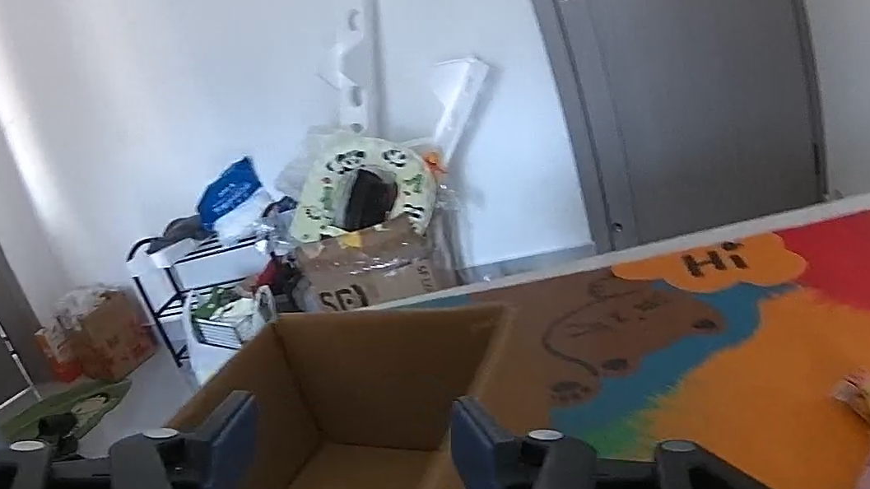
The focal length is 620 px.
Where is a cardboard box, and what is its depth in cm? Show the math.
Position in the image: (376, 264)
Endpoints: (308, 279), (433, 250)
Size in pixels = √((433 - 308)² + (279 - 250)²) = 128 px
Actual size ≈ 38.1 cm
Depth = focal length × actual size / size in pixels = 620 × 38.1 / 128 = 184.5 cm
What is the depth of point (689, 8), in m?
1.50
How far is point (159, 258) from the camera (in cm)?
210.3
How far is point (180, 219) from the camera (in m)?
2.23
